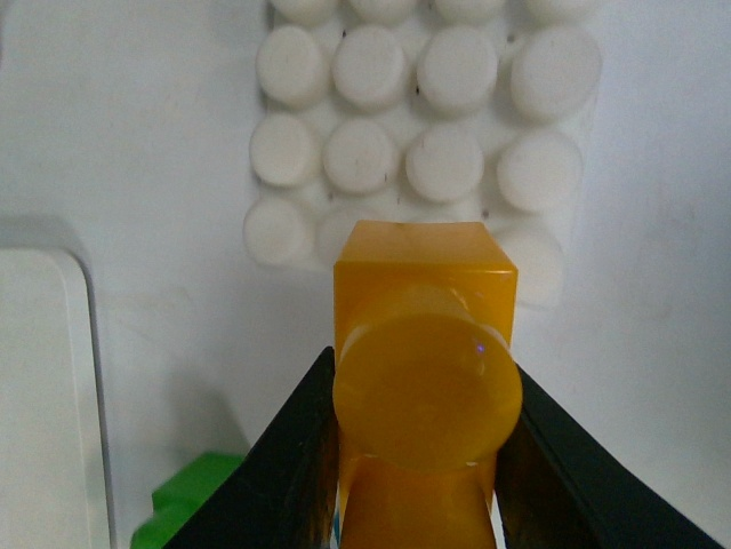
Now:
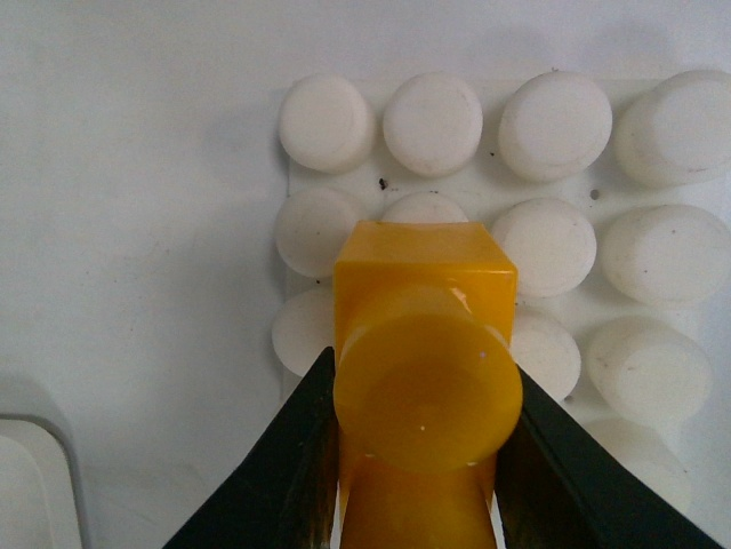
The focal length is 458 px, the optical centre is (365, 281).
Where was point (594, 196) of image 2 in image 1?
[509, 40]
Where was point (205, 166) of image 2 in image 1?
[210, 38]
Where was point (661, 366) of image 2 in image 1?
[543, 158]
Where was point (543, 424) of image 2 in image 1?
on the gripper
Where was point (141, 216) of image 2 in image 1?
[158, 83]
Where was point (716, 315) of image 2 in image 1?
[612, 148]
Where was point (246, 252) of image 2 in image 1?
[239, 109]
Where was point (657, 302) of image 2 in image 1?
[542, 107]
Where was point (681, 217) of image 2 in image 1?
[560, 35]
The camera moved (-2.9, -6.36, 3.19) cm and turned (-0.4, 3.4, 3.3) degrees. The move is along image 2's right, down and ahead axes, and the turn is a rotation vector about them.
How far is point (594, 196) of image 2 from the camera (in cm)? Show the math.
Match in image 1: (509, 40)
Lens distortion: small
Corrected for the turn = (509, 40) rotated by (0.4, -3.4, -3.3) degrees = (466, 33)
Parallax in y = 33 - 196 = -163 px
Pixels from centre = 33 - 281 = -248 px
Depth = (focal length * move down - pixels from centre * move ahead) / parallax = (458 * (-6.36) - (-248) * 3.19) / (-163) = (-2912.88 - (-791.12)) / (-163) = -2121.76 / (-163) = 13.0 cm
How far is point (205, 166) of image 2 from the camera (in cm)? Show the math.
Match in image 1: (210, 38)
Lens distortion: small
Corrected for the turn = (210, 38) rotated by (0.4, -3.4, -3.3) degrees = (164, 39)
Parallax in y = 39 - 166 = -127 px
Pixels from centre = 39 - 281 = -242 px
Depth = (focal length * move down - pixels from centre * move ahead) / parallax = (458 * (-6.36) - (-242) * 3.19) / (-127) = (-2912.88 - (-771.98)) / (-127) = -2140.9 / (-127) = 16.9 cm
